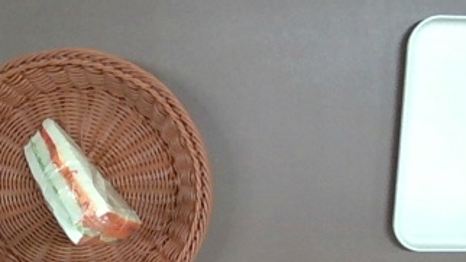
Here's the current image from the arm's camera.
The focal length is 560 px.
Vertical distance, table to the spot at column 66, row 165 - 8 cm.
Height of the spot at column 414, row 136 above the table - 0 cm.
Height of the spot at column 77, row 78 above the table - 3 cm.
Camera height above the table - 64 cm.
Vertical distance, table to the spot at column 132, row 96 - 3 cm.
